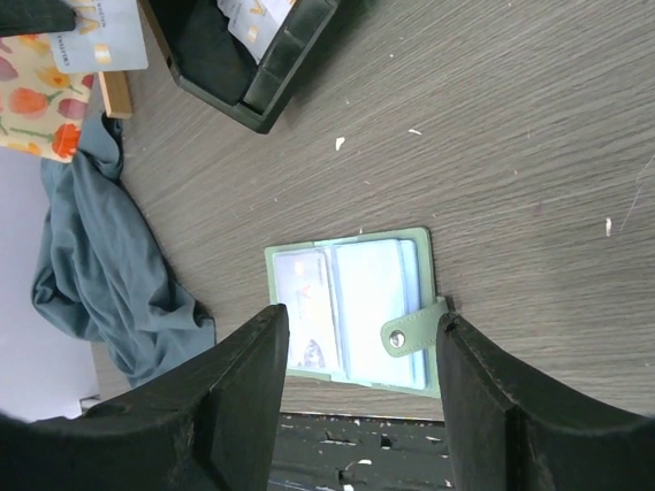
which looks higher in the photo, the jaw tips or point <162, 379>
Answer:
the jaw tips
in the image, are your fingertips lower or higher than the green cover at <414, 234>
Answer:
lower
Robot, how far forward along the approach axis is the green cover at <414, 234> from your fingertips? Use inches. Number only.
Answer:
5.0
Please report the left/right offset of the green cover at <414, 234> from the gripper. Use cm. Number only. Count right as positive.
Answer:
+3.0
